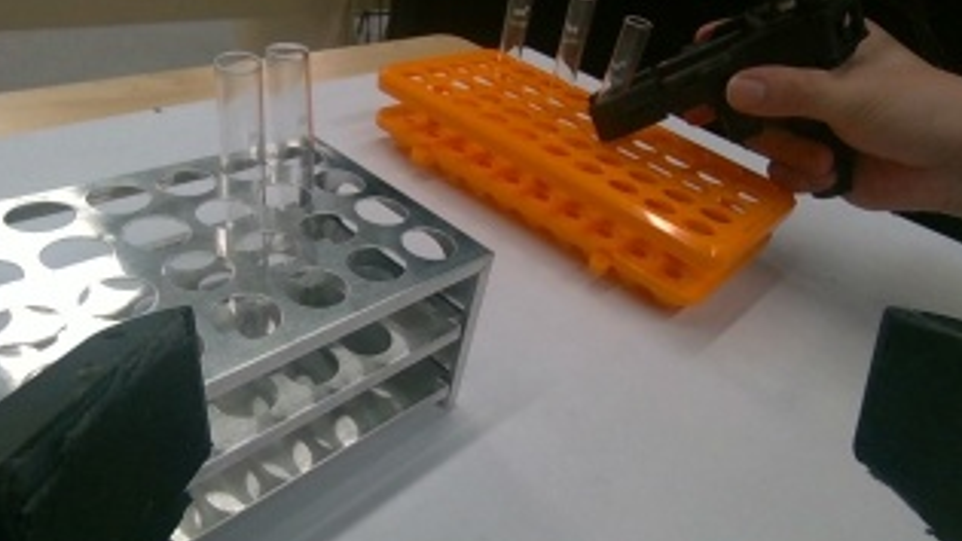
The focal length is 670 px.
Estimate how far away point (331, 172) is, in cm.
25.1
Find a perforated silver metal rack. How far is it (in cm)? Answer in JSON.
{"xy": [334, 285], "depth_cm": 19.9}
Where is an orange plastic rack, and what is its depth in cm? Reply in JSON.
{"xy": [661, 209], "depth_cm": 34.6}
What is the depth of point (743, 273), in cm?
40.4
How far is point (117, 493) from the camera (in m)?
0.069
